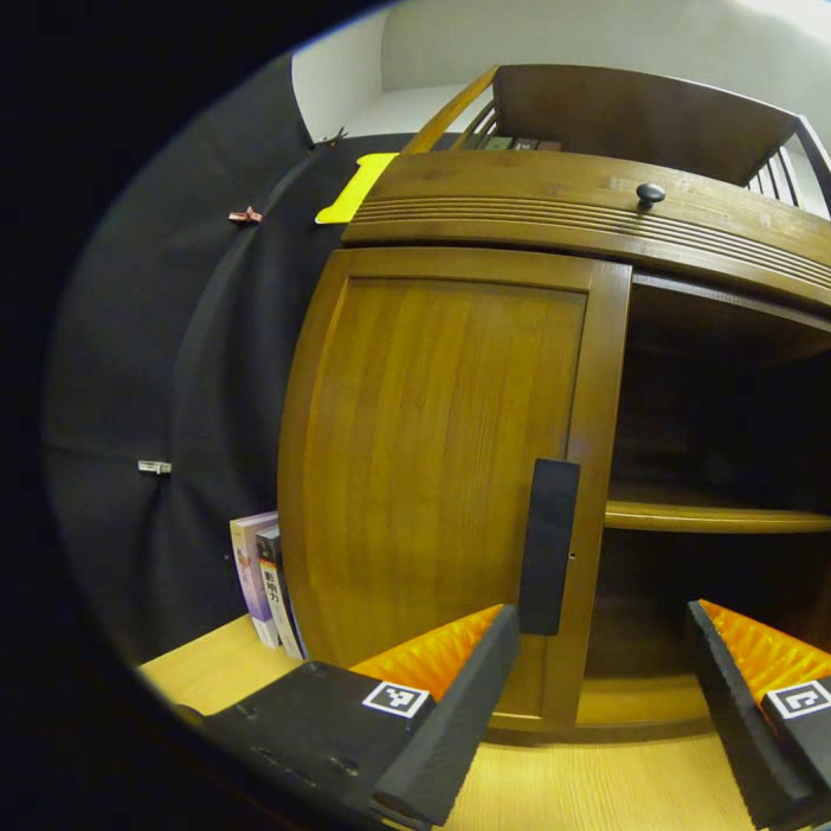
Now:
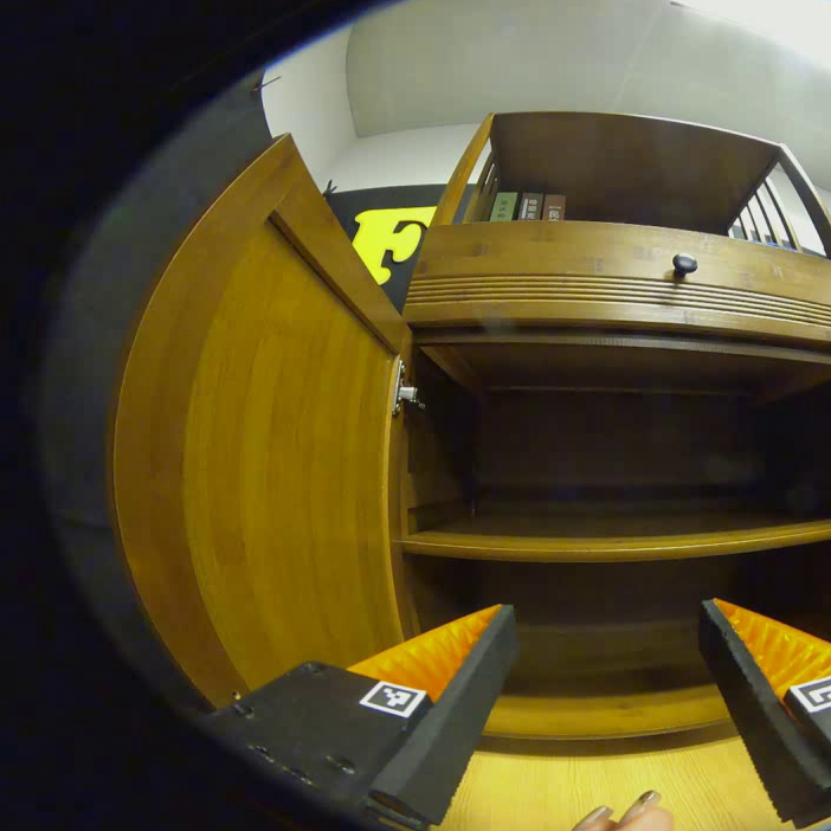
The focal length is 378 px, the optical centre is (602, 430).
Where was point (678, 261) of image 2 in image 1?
[645, 191]
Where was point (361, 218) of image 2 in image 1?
[363, 160]
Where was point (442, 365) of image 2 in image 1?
hidden
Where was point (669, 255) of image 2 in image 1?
[636, 185]
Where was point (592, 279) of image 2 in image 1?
[543, 203]
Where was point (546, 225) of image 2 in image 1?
[510, 153]
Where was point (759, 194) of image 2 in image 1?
[771, 164]
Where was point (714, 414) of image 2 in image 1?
[688, 383]
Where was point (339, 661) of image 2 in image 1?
on the gripper
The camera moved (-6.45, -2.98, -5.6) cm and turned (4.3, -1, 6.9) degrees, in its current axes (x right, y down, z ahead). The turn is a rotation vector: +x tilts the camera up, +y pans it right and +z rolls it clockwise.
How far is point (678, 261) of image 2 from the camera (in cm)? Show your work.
Match in image 1: (645, 191)
Lens distortion: too large to triangulate
Estimated depth ≈ 35.7 cm
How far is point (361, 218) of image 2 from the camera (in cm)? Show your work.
Match in image 1: (363, 160)
Lens distortion: too large to triangulate
Estimated depth ≈ 75.9 cm
